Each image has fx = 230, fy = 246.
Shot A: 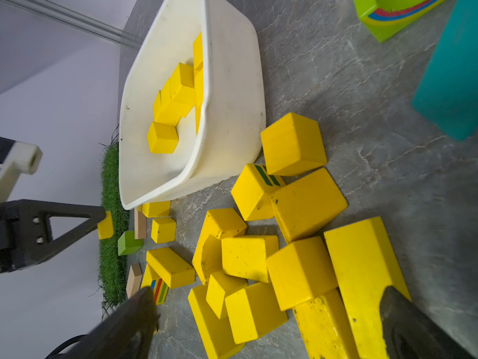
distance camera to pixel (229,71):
163 mm
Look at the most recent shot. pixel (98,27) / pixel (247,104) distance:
771 mm
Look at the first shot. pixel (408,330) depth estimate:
76 mm
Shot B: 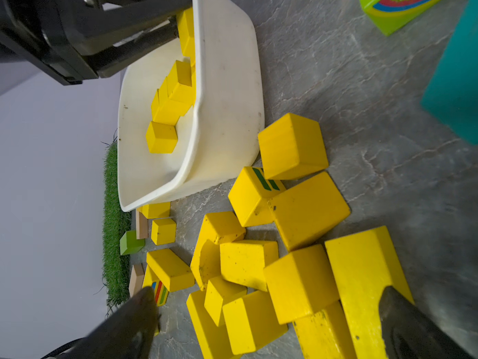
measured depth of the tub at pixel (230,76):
156 mm
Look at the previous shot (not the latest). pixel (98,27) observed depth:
713 mm
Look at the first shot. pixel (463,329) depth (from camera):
93 mm
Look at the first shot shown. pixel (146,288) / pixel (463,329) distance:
136 mm
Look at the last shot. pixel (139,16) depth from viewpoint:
149 mm
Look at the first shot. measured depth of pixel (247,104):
173 mm
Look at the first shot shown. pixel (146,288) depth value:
99 mm
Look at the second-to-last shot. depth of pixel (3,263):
265 mm
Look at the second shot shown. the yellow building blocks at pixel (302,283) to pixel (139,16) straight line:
175 mm
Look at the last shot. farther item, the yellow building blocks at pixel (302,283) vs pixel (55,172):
pixel (55,172)
